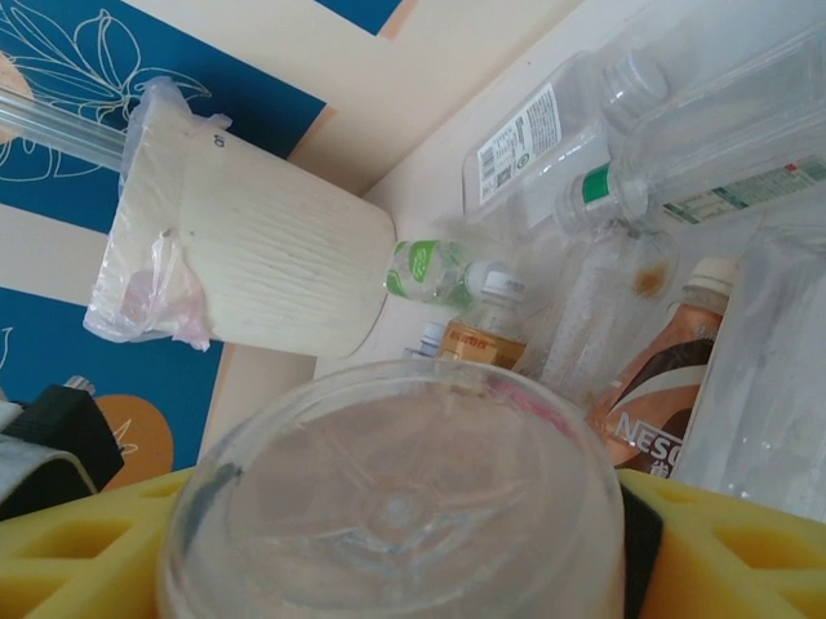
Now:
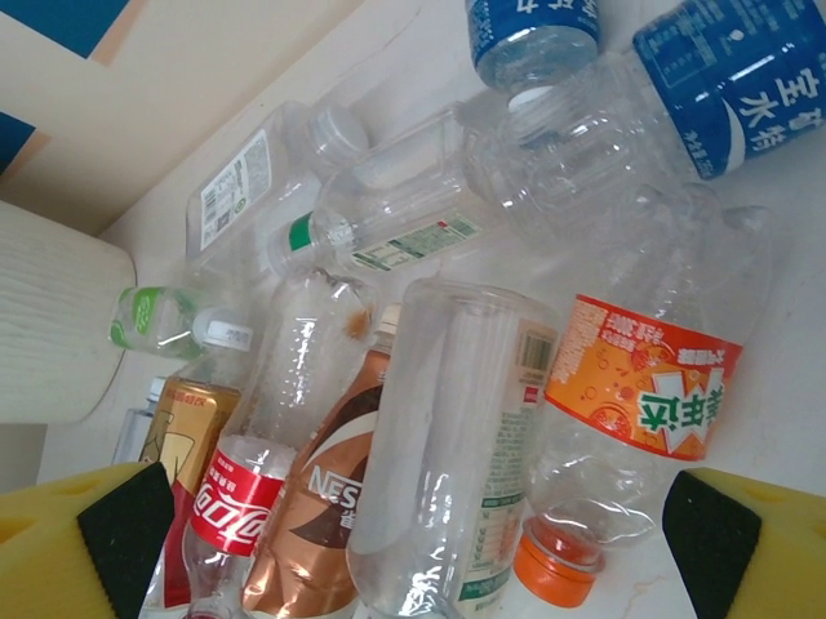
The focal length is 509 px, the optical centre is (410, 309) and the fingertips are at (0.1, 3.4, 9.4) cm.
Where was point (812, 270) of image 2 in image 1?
out of view
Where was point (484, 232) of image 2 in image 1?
out of view
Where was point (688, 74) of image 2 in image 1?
out of view
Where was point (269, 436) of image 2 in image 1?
[563, 381]
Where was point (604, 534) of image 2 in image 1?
out of view
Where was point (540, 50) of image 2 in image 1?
out of view
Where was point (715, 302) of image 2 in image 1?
out of view
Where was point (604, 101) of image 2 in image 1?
out of view
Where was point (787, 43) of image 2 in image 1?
out of view
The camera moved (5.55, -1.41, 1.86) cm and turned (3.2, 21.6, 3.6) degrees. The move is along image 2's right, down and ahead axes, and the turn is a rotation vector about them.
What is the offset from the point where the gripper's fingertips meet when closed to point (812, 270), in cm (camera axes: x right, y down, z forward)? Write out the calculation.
In image 1: out of view, so can't triangulate
Depth by eye ≈ 18.3 cm
Right of the camera ≈ 14.7 cm
Down from the camera ≈ -1.4 cm
Offset = (right, down, depth) - fingertips = (14.7, -1.4, 18.3) - (0.1, 3.4, 9.4) = (14.6, -4.8, 8.9) cm
Between the fingers? no
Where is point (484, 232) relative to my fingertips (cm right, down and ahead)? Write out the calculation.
In image 1: out of view, so can't triangulate
Depth by eye ≈ 26.4 cm
Right of the camera = (x - centre x) * depth / focal length = (484 - 410) * 26.4 / 509 = 3.8 cm
Down from the camera = (y - centre y) * depth / focal length = (232 - 309) * 26.4 / 509 = -4.0 cm
Offset = (right, down, depth) - fingertips = (3.8, -4.0, 26.4) - (0.1, 3.4, 9.4) = (3.7, -7.4, 17.0) cm
Between the fingers? no
